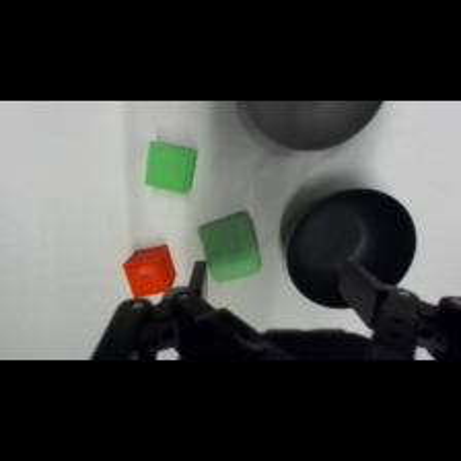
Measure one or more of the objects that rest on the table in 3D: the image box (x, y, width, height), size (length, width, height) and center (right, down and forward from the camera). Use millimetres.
- red cube: [123, 245, 54, 53]; [63, 62, 53]; [-116, 59, 382] mm
- green cube: [200, 212, 61, 70]; [95, 80, 49]; [5, 29, 377] mm

